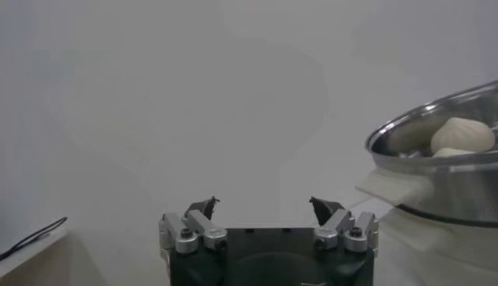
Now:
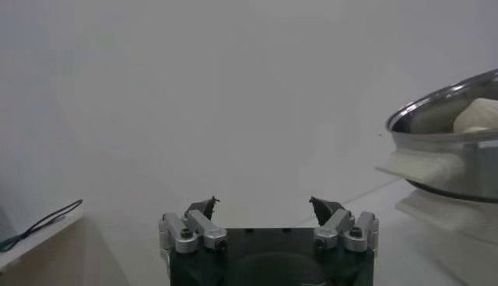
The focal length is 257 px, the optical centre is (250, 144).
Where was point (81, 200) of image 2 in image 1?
[65, 218]
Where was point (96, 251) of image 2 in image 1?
[81, 268]
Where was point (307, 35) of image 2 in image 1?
[292, 51]
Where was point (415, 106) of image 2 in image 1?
[393, 124]
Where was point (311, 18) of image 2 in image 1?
[296, 34]
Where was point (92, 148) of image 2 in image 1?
[79, 163]
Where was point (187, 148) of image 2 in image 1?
[175, 162]
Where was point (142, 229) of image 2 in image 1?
[129, 245]
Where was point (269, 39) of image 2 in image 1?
[255, 55]
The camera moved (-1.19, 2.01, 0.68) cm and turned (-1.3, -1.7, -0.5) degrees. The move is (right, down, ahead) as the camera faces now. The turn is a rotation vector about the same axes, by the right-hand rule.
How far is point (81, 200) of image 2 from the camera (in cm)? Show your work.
Match in image 1: (65, 218)
Lens distortion: small
Corrected for the turn = (65, 218) rotated by (1.3, 1.7, 0.5) degrees = (77, 209)
Disparity in y = 209 - 200 = 9 px, too small to triangulate
Estimated depth ≈ 62.3 cm
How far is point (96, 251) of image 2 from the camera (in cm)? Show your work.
Match in image 1: (81, 268)
Lens distortion: small
Corrected for the turn = (81, 268) rotated by (1.3, 1.7, 0.5) degrees = (92, 257)
Disparity in y = 257 - 251 = 6 px, too small to triangulate
Estimated depth ≈ 65.1 cm
